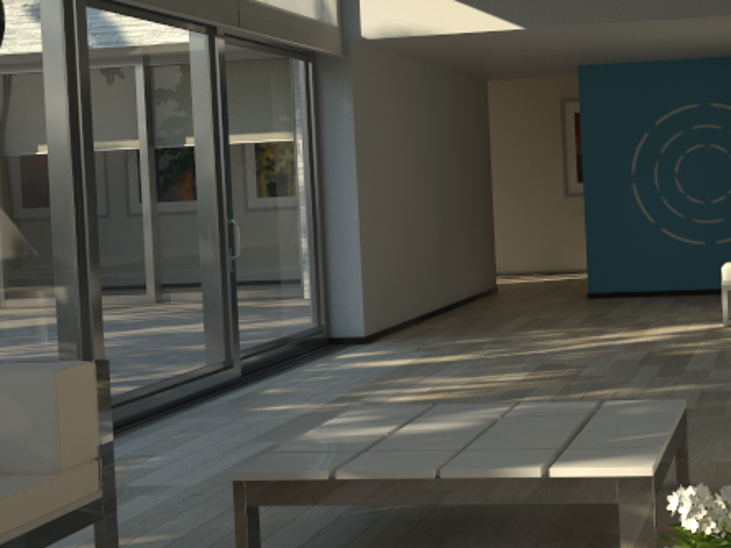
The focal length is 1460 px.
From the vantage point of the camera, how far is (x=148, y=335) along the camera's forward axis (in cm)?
775

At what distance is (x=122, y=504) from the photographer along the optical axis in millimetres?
5489

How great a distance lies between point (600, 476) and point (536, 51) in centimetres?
830

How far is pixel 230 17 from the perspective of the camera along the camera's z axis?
852cm

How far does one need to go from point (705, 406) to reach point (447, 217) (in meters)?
6.49

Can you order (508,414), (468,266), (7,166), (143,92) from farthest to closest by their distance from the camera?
(468,266) → (143,92) → (7,166) → (508,414)

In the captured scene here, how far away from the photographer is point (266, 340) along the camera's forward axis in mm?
9626

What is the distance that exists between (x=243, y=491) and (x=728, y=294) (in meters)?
7.26

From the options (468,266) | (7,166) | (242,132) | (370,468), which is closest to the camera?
(370,468)

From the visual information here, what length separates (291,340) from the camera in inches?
396

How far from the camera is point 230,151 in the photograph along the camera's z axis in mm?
9127

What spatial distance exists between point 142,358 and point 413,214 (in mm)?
4714

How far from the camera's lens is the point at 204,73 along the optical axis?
8544 millimetres

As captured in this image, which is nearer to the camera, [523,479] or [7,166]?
[523,479]

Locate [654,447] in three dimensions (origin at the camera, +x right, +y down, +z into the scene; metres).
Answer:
(0.85, 0.51, 4.26)

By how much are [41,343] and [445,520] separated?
2.43 metres

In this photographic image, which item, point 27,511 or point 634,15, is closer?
point 27,511

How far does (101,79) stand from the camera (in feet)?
24.0

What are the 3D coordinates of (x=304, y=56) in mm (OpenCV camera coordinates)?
(-429, -1556, 10478)

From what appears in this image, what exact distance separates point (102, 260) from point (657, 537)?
3704 millimetres

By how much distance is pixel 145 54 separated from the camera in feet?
25.6

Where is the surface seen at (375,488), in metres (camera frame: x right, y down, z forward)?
(0.03, 0.61, 4.19)

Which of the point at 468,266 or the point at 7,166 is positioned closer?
the point at 7,166
